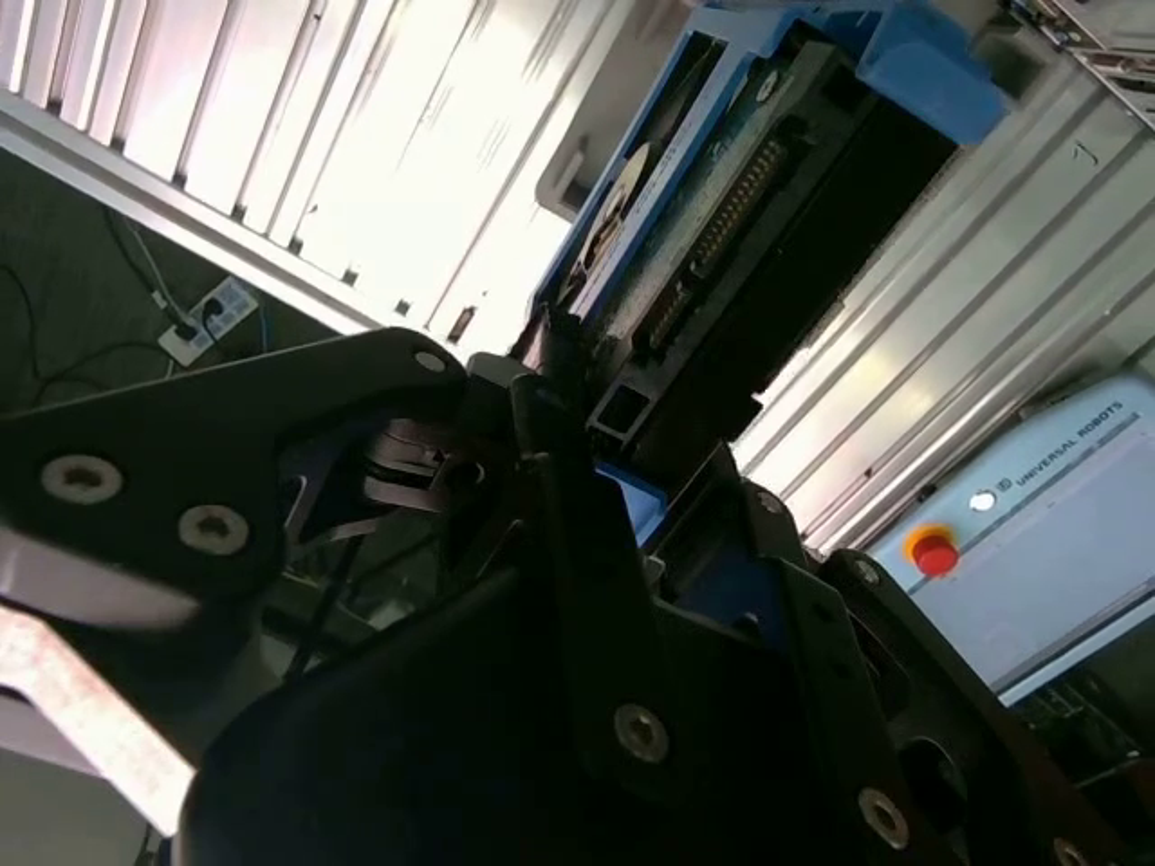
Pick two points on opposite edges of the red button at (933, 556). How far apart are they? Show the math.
Actual size ≈ 3.1 cm
Endpoints: (920, 570), (951, 539)
Apparent size = √((951 - 920)² + (570 - 539)²) = 44 px
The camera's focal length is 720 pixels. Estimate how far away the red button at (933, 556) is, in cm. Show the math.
Distance from the camera = focal length · actual size / apparent size = 720 · 3.1 / 44 = 50.7 cm
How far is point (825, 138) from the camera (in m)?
0.10
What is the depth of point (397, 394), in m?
0.10
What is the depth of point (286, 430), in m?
0.08
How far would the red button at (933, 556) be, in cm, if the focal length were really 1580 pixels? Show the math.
Distance from the camera = focal length · actual size / apparent size = 1580 · 3.1 / 44 = 111.3 cm
